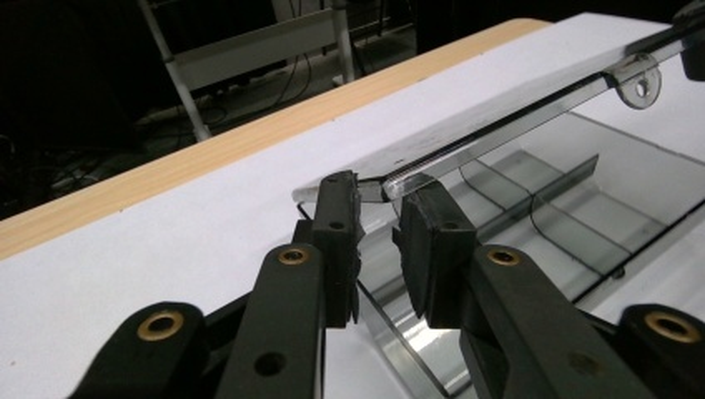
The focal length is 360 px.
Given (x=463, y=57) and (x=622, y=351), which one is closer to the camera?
(x=622, y=351)

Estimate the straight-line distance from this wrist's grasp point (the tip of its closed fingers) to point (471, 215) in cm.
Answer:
14.2

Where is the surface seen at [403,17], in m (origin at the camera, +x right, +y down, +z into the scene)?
(0.343, -1.189, 2.346)

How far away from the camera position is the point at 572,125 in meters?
0.23

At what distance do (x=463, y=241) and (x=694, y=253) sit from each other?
204 mm

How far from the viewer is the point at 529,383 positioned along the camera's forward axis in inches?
1.94

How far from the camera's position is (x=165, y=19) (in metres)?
1.52

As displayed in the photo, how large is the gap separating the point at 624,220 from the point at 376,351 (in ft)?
0.56

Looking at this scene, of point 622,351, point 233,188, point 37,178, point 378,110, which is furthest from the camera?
point 37,178

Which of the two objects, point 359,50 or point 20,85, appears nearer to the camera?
point 20,85

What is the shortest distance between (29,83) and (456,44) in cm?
154.8

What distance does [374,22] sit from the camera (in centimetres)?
229.5

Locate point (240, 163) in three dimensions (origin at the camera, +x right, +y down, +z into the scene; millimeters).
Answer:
(-98, -31, 318)

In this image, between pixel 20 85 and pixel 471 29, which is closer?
pixel 471 29

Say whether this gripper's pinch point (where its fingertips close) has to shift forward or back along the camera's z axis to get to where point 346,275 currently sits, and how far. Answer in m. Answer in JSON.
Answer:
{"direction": "back", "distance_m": 0.032}

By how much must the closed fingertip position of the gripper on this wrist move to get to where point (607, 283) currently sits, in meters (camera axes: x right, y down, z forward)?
(0.096, 0.028, 0.036)

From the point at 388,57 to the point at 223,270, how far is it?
6.711ft

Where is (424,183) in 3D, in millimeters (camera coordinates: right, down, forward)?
(20, -4, 99)

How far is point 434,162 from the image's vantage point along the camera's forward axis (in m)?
0.10

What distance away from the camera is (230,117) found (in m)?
1.75

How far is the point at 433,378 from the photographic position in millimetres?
125

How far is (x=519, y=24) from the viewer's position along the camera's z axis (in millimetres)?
537

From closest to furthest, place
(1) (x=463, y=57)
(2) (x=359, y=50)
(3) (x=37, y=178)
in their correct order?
(1) (x=463, y=57) → (3) (x=37, y=178) → (2) (x=359, y=50)

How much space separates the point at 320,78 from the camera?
6.400 feet

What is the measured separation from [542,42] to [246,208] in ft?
1.30

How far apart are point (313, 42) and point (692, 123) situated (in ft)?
5.06

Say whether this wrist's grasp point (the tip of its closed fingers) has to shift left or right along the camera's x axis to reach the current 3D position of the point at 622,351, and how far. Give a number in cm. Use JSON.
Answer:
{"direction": "right", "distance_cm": 3.3}
